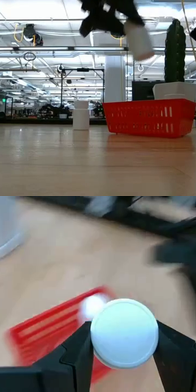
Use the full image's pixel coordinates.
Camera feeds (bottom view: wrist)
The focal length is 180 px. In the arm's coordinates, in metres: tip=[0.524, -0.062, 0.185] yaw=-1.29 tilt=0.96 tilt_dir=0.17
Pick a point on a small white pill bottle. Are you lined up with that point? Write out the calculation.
Small white pill bottle: at (124, 331)
Where the gripper would land if lowered vertically: (120, 326)
Gap right in the image ≈ -0.001 m
Gap up in the image ≈ -0.011 m
Image right, in the arm's axes = (cos(yaw), sin(yaw)) = (cos(-1.29), sin(-1.29)) = (0.277, -0.961)
Image up, in the arm's axes = (-sin(yaw), cos(yaw)) = (0.961, 0.277)
Move = gap right × image right + gap up × image up = -0.001 × (0.277, -0.961) + (-0.011) × (0.961, 0.277) = (-0.011, -0.002) m
Target = tip + move = (0.524, -0.062) + (-0.011, -0.002) = (0.513, -0.064) m
Distance to move = √((-0.011)² + (-0.002)²) = 0.011 m
Lined up (within 0.02 m)? 0.011 < 0.02, so yes
